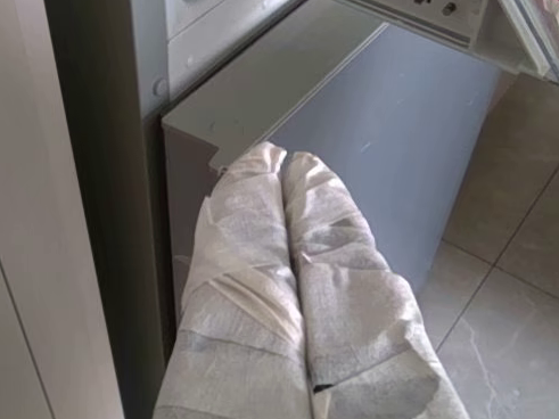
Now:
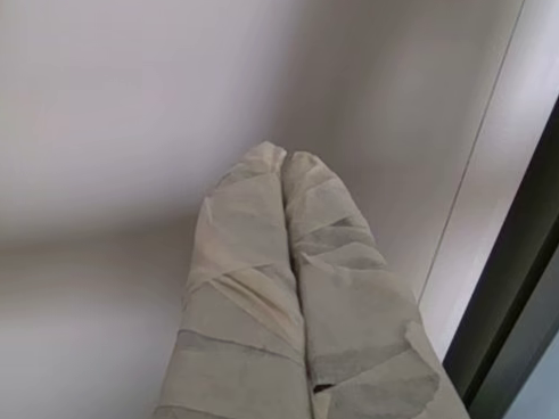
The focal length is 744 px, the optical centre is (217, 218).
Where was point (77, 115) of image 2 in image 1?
out of view
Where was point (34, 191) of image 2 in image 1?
out of view
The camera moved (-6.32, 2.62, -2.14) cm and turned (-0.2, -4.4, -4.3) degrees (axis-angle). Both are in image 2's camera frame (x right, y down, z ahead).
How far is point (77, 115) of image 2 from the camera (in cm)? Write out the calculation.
In image 1: out of view, so can't triangulate
Depth by eye ≈ 44.8 cm
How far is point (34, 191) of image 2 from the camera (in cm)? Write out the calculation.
In image 1: out of view, so can't triangulate
Depth by eye ≈ 48.2 cm
